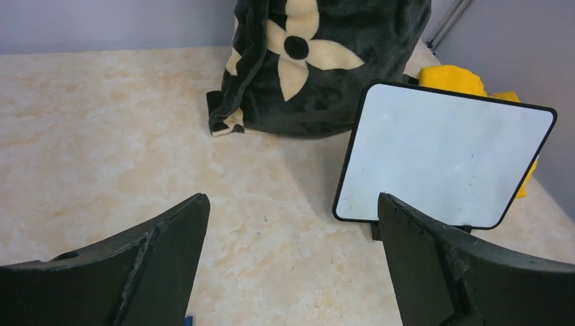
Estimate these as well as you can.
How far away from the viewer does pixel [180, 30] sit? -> 56.7 centimetres from the camera.
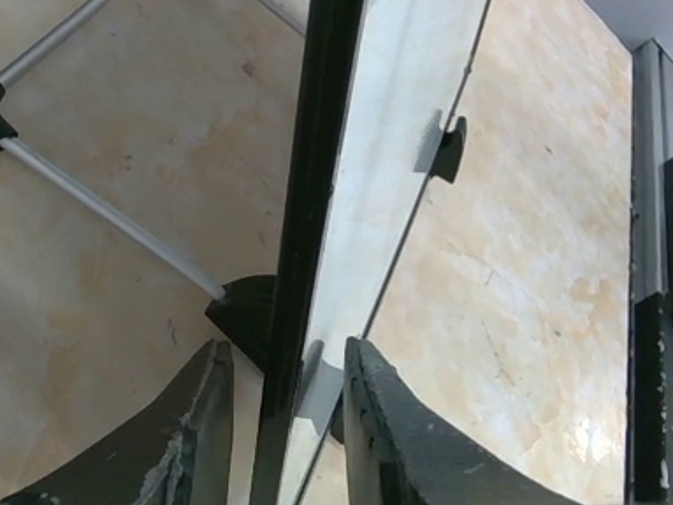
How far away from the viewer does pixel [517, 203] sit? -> 44.0 centimetres from the camera.
